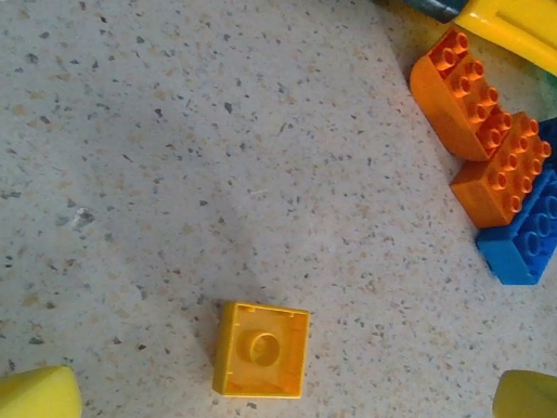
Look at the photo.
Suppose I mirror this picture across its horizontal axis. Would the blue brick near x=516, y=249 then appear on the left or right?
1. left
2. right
2.
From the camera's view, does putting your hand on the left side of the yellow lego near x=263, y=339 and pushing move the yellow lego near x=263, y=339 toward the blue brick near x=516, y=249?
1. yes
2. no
1.
